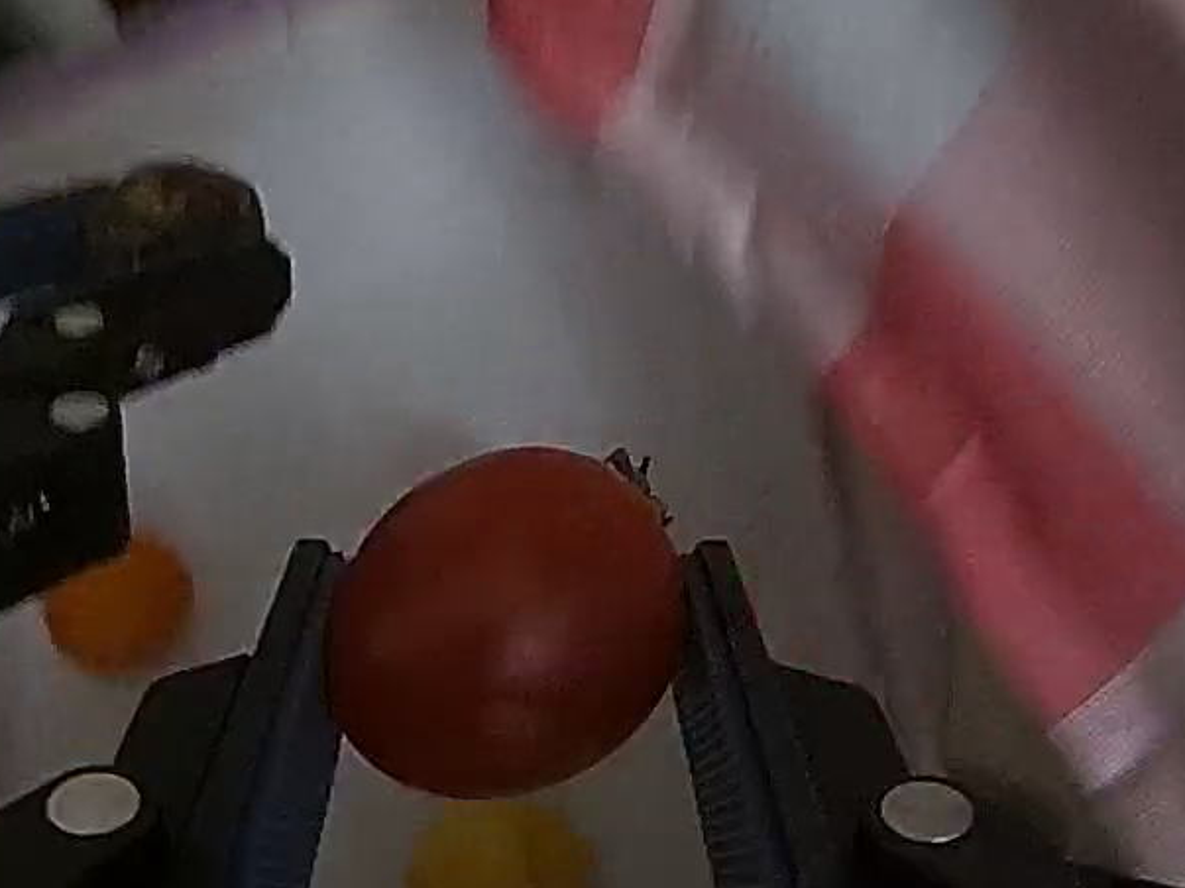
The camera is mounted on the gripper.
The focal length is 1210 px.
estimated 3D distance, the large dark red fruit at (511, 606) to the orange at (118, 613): 26cm.
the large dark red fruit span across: 3cm.
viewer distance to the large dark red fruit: 10cm.
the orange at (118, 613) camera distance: 33cm.
